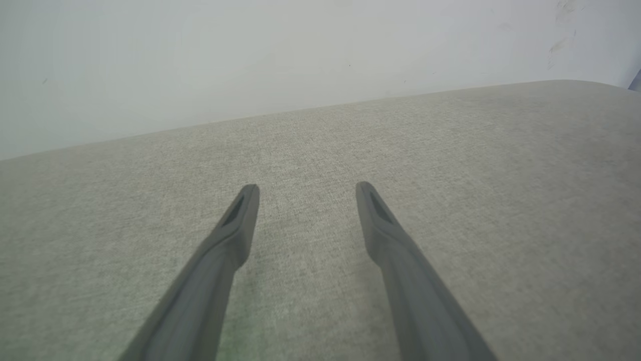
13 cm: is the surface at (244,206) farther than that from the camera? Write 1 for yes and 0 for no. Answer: 0
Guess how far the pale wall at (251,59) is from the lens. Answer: 41.5 cm
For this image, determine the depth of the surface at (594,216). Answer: 13.8 cm
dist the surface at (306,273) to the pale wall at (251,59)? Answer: 39.9 cm
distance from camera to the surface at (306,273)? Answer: 11.6 cm
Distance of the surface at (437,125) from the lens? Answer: 24.3 cm
